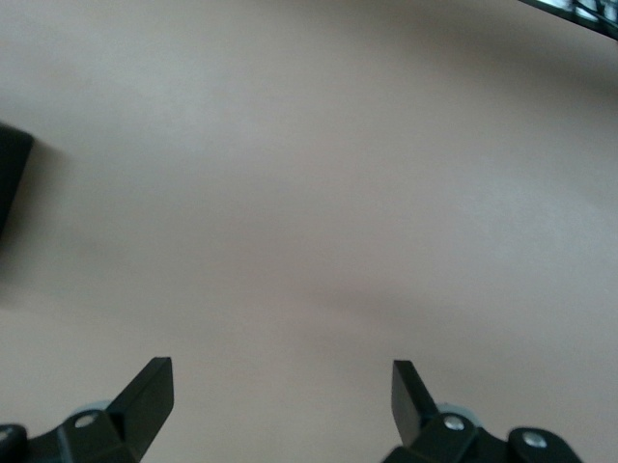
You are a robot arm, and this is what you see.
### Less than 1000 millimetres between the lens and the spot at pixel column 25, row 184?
yes

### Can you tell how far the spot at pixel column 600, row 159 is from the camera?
I'd estimate 547 millimetres.

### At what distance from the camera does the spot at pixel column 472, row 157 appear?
Roughly 542 millimetres.

